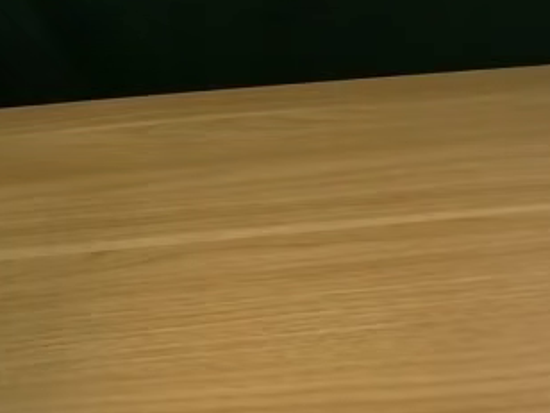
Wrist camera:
Prompt: Can you tell how much farther the camera is from the surface at x=174, y=50 than from the surface at x=168, y=136? Roughly is fine.
Response: 169 mm.

Prompt: Can you tell how much farther the camera is from the surface at x=311, y=201 than from the surface at x=429, y=365? Roughly is fine.
Response: 129 mm.

Prompt: Checking: how far is the surface at x=231, y=260 from my camera right now? Roughly is fine.
Response: 397 mm.

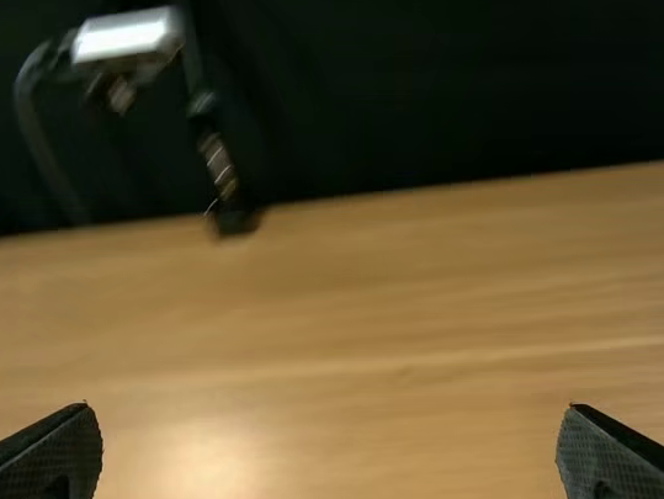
Prompt: Can you tell how much farther the camera is from the surface at x=194, y=184 than from the surface at x=275, y=238? Roughly is fine.
Response: 149 mm.

Prompt: Can you tell how much farther the camera is from the surface at x=458, y=26 than from the surface at x=4, y=492? Roughly is fine.
Response: 495 mm.

Prompt: Checking: how far is the surface at x=271, y=286 from my camera right now? Roughly is fine.
Response: 531 mm.

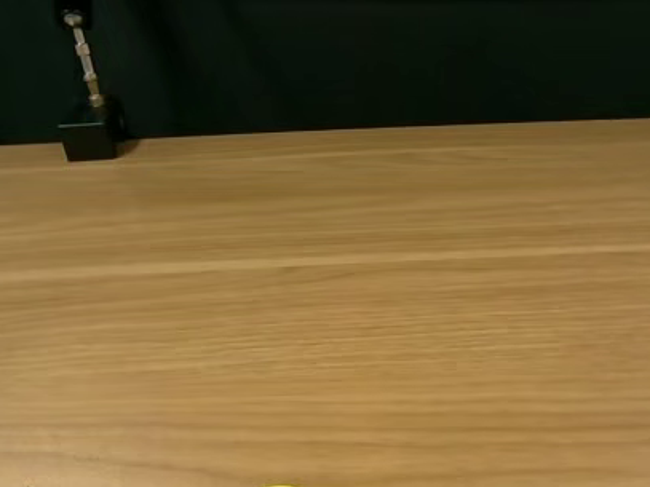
Prompt: Can you tell how much farther the camera is from the surface at x=339, y=66 than from the surface at x=312, y=369? Roughly is fine.
Response: 372 mm.

Prompt: Checking: how far is the surface at x=246, y=195 from my camera right now? Roughly is fine.
Response: 509 mm.

